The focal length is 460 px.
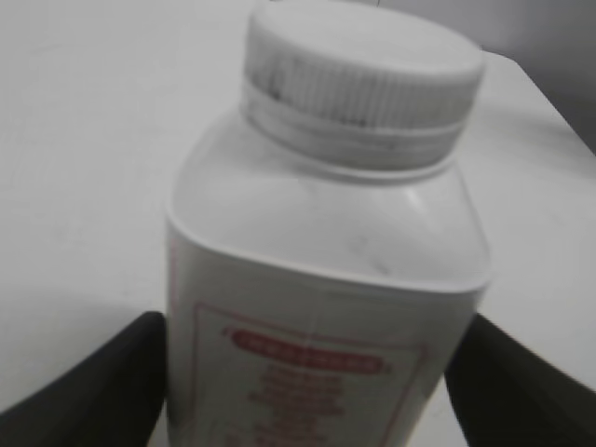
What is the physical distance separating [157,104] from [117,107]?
0.025 m

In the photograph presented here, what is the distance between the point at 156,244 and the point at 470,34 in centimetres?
52.7

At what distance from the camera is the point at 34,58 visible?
0.314 meters

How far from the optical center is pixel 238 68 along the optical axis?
370 millimetres

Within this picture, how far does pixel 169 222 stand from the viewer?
199mm

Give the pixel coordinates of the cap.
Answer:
(363,75)

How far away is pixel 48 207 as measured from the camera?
201 mm

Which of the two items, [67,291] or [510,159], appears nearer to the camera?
[67,291]

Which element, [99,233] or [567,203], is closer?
[99,233]

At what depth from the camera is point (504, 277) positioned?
0.226 meters

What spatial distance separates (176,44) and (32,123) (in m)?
0.166

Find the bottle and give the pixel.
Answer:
(326,270)

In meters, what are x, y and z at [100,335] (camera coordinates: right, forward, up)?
(-0.067, 0.155, -0.043)

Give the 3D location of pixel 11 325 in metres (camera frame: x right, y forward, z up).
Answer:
(-0.094, 0.152, -0.039)

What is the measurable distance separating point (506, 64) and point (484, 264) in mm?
406

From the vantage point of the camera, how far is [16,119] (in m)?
0.250

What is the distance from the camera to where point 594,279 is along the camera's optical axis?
238 mm

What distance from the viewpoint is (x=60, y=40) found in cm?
34.3
